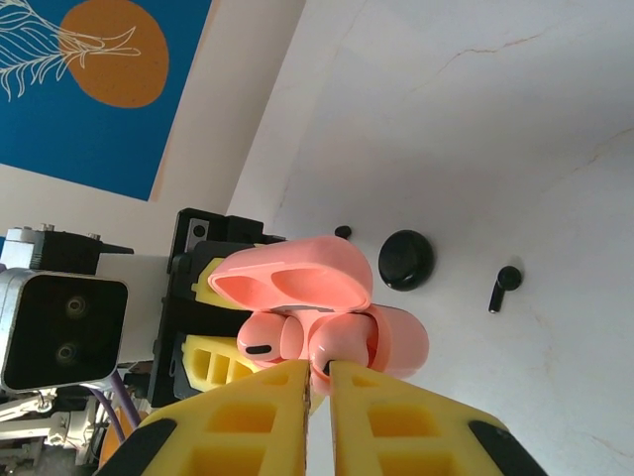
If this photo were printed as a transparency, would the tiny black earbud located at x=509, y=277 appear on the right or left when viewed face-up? right
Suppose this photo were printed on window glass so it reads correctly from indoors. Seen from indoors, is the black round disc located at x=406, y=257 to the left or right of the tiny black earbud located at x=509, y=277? left
